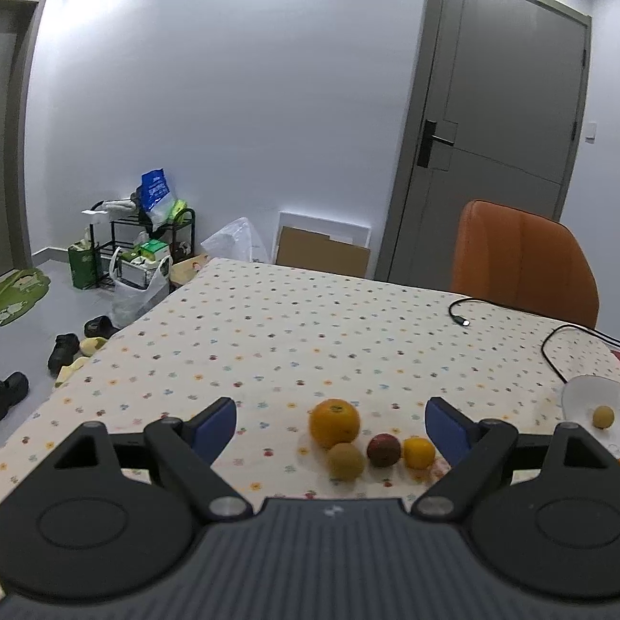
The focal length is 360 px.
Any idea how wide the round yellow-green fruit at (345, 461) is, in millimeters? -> ~26 millimeters
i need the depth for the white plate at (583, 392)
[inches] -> ~12.6 inches
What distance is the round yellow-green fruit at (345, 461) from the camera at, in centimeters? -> ~22.9 centimeters
